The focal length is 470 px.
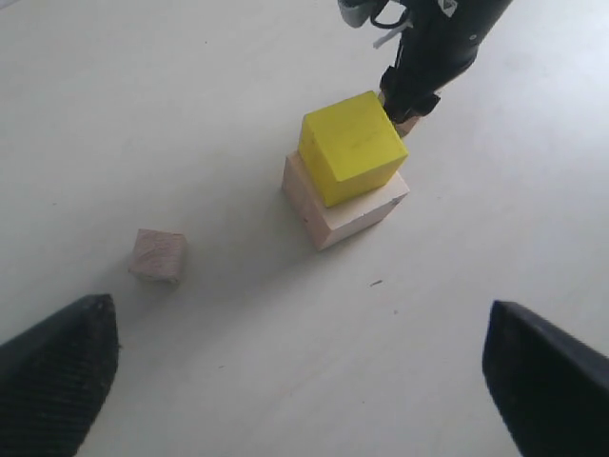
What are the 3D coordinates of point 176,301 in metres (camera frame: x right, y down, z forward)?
(-0.116, 0.086, 0.431)

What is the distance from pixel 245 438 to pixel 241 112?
314 millimetres

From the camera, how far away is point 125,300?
0.427 meters

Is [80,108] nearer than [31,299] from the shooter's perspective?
No

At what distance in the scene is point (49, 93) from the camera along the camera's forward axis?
1.589 ft

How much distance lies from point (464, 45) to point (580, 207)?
0.291 m

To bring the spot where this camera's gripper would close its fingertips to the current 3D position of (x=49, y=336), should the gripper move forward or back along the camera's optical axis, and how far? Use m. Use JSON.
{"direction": "back", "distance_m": 0.028}

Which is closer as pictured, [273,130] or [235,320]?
[235,320]

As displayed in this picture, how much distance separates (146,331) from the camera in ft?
1.378

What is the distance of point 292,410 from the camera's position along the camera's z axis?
412 mm

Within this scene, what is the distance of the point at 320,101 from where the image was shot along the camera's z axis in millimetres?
516

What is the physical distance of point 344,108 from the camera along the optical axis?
35.6 cm

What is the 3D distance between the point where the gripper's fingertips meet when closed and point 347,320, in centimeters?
33.4

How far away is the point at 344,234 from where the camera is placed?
44.3cm

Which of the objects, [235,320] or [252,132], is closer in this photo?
[235,320]

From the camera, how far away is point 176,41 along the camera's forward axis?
0.520 m

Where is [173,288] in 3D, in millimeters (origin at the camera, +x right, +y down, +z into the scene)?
(-119, 75, 435)

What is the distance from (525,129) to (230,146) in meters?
0.329

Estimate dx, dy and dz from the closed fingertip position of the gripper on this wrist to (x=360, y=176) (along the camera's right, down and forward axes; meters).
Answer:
(0.041, -0.055, 0.227)

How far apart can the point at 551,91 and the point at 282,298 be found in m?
0.395

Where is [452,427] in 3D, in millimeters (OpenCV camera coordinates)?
(134, 197, 422)

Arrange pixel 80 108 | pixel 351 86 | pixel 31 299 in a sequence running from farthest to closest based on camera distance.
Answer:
pixel 351 86 > pixel 80 108 > pixel 31 299

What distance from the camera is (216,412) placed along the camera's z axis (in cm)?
40.5

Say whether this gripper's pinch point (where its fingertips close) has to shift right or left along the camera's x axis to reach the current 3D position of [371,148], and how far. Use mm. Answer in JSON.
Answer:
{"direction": "right", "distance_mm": 49}

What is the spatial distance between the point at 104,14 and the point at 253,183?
0.840ft

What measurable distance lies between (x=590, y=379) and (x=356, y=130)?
0.923 feet

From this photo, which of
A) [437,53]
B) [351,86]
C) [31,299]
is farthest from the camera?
[351,86]
